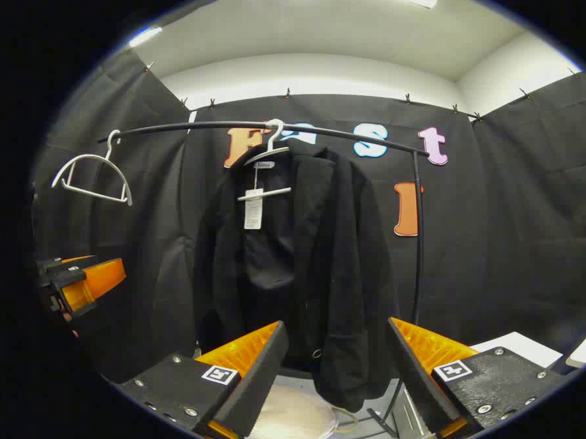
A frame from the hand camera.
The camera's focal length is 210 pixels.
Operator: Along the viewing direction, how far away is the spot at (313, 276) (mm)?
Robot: Roughly 319 millimeters.
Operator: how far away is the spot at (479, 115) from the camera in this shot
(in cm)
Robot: Maybe 88.1 centimeters.
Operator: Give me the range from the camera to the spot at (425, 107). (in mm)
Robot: Estimated at 1004 millimeters.
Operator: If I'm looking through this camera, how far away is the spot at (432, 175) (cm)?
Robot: The spot at (432, 175) sits about 96.5 centimeters away.
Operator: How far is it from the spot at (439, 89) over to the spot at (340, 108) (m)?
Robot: About 1.367 meters.
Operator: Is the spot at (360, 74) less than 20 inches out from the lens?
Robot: no
